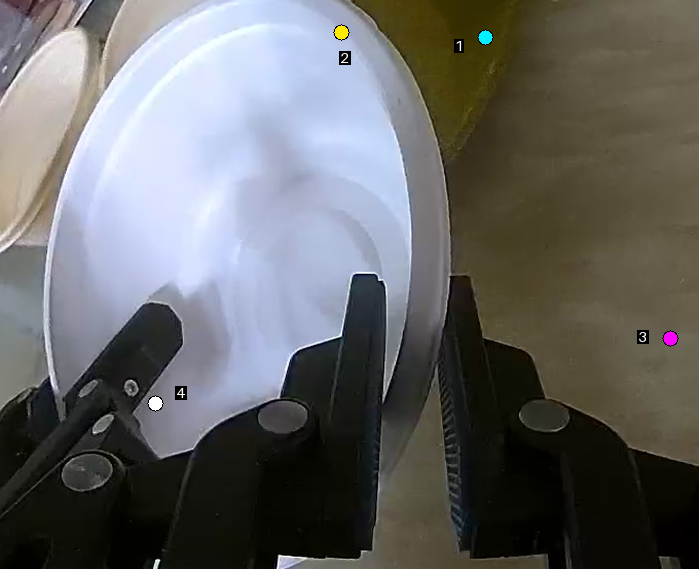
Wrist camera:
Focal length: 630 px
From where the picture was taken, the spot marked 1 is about 227mm away.
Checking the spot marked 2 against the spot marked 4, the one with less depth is the spot marked 2.
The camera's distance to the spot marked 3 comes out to 181mm.
